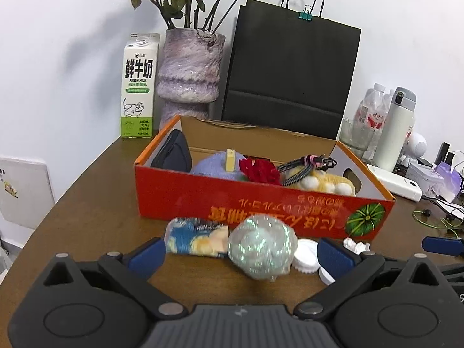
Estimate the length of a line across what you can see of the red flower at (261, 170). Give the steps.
Real size ≈ 4.7 cm
Opposite edges: (239, 168), (279, 173)
Apparent size = √((279 - 239)² + (173 - 168)²) = 40 px
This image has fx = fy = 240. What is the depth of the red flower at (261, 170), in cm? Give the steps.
Distance = focal length · real size / apparent size = 240 · 4.7 / 40 = 28.2 cm
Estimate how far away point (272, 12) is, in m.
0.39
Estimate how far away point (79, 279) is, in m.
0.07
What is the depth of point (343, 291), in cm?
6.7
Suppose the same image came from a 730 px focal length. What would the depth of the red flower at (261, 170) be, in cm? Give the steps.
Distance = focal length · real size / apparent size = 730 · 4.7 / 40 = 85.8 cm
